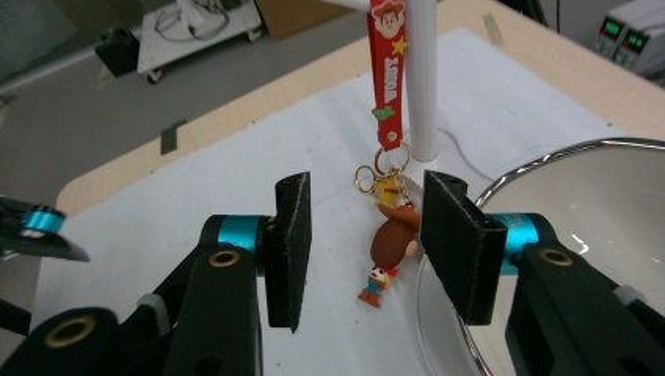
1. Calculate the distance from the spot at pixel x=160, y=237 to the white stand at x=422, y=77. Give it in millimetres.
265
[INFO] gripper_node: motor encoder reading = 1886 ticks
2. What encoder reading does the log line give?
1886 ticks
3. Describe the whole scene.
A black gripper with turquoise bands reaches over a table covered with a white sheet, where a keychain with a red strap hangs next to a white pole. A large, shiny-rimmed pale bowl sits on the right. In the background are a grey floor, a white wheeled platform and a device with lit displays.
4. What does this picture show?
A keychain with a red strap and a small cowboy figure hangs beside a white pole, between the black jaws of a gripper.
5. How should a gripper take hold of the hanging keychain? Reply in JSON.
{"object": "keychain", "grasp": "close the jaws gently on the red strap", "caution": "avoid pulling hard on the rings or squeezing the small figure"}
